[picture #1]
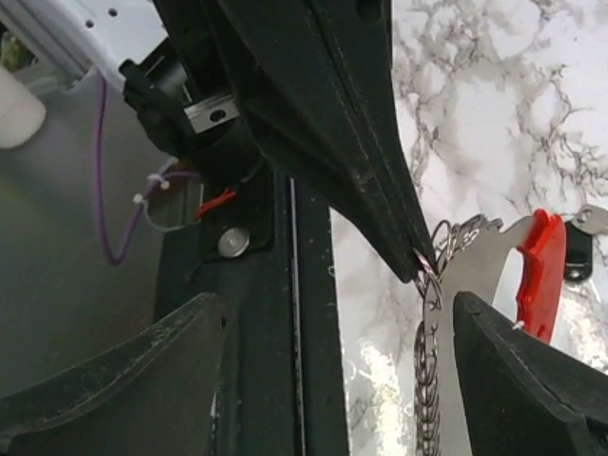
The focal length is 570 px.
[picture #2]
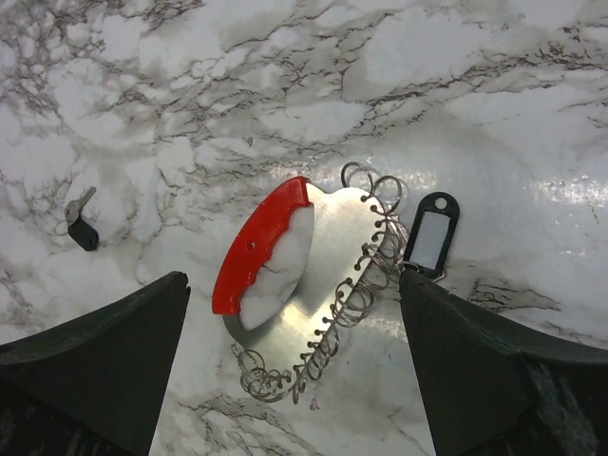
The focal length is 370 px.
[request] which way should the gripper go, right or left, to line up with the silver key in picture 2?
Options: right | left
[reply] left
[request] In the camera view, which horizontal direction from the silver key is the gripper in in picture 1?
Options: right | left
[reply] left
